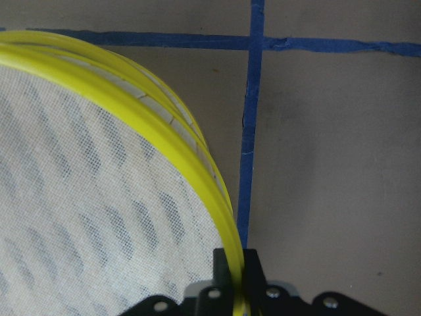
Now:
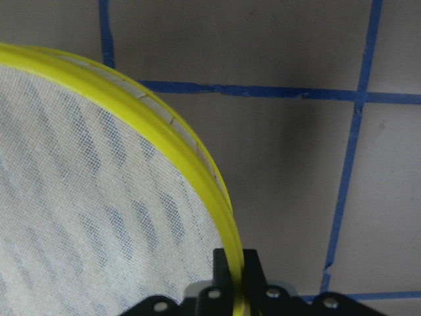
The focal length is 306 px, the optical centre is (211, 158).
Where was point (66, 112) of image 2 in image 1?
moved
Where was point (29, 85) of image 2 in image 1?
moved
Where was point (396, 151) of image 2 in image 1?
out of view
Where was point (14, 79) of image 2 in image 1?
moved
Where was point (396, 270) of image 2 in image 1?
out of view
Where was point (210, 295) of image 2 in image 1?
on the gripper
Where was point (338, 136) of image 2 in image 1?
out of view
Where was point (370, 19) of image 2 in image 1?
out of view
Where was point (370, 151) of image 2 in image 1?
out of view
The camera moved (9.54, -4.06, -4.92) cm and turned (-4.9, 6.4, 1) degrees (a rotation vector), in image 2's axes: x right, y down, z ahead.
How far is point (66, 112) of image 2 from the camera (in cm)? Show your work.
Same point in image 1: it moved, so can't triangulate
Depth by eye ≈ 13.9 cm
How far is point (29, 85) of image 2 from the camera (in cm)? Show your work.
Same point in image 1: it moved, so can't triangulate
Depth by eye ≈ 13.2 cm
